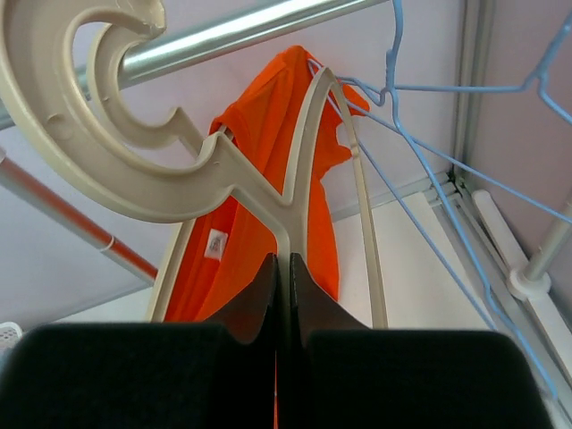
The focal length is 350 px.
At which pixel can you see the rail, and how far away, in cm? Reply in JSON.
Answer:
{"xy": [241, 27], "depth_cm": 18.4}

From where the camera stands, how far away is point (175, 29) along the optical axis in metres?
0.400

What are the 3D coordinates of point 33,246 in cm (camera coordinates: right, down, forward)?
(-46.2, 5.5, 62.9)

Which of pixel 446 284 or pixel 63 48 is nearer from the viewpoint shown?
pixel 63 48

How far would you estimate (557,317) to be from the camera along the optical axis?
20.22 inches

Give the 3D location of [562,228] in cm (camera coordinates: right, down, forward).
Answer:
(33.3, 1.4, 40.5)

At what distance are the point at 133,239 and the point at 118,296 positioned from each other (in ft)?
0.744

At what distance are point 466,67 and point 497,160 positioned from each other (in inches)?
6.54

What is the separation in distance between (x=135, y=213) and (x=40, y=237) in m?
0.655

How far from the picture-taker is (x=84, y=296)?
2.620 feet

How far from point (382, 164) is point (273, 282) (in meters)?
0.596

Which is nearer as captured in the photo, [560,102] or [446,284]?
[560,102]

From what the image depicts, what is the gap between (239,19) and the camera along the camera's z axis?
18.3cm

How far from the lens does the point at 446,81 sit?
0.542m

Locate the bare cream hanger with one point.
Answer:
[134, 170]

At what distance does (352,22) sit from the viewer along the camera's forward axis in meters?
0.439

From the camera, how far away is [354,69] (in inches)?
19.28

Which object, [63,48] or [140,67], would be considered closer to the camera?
[63,48]

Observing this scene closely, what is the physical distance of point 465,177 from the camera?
69.6 cm
